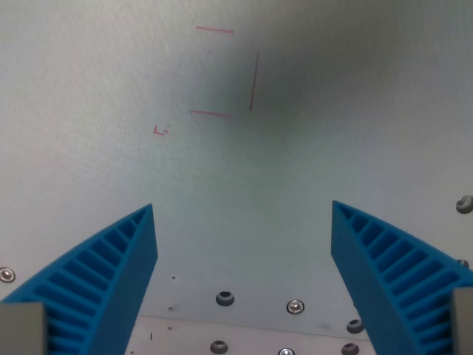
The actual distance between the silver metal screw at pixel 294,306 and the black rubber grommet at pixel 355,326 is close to 6.7 cm.
